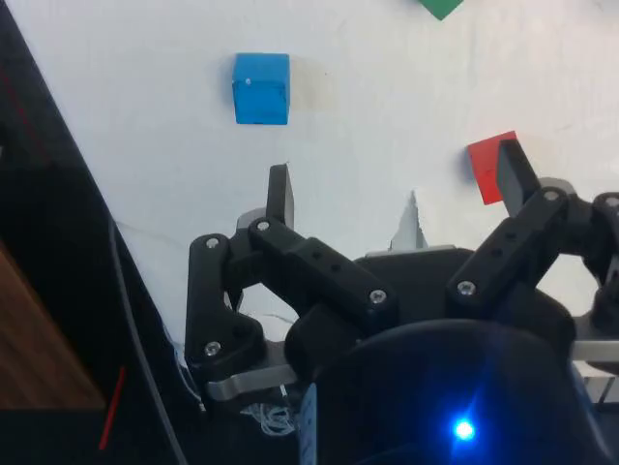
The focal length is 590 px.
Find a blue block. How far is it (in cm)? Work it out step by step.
Position in the image: (262, 87)
Edge pixels: (261, 53), (261, 124)
Size in the image = 124 - 53 = 71 px
Real size ≈ 6.6 cm
Distance from the camera = focal length · real size / size in the image = 590 · 6.6 / 71 = 54.8 cm
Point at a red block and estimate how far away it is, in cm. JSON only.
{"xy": [486, 168], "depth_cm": 62.1}
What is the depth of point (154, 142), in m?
0.650
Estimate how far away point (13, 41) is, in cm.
129.0
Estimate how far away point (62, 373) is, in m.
1.107
